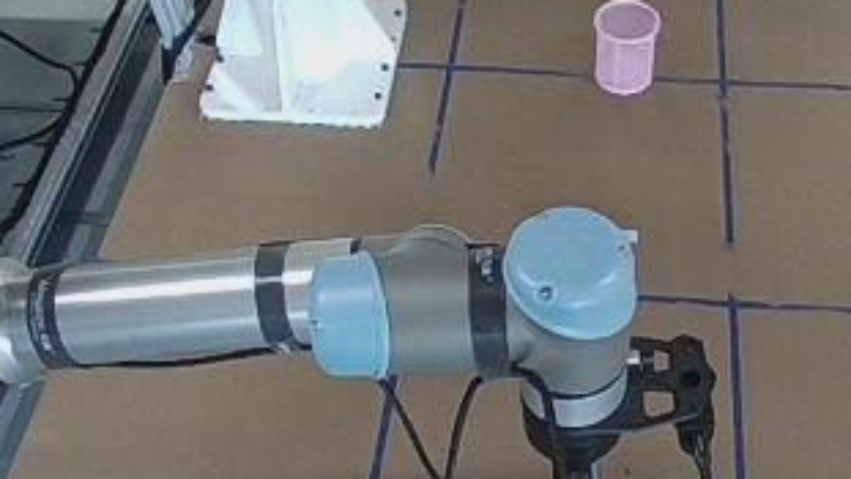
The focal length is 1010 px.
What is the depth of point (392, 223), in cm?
131.5
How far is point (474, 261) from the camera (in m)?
0.601
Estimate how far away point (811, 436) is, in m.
1.138
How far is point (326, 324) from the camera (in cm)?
59.1
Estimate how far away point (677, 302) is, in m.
1.239
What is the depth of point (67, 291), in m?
0.719
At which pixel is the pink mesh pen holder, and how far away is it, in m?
(625, 50), 1.418 m
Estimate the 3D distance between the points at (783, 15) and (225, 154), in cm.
86.0
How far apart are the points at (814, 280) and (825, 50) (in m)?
0.440
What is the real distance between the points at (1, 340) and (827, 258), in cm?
94.0
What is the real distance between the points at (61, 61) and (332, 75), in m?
1.472
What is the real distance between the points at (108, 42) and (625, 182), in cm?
184.0
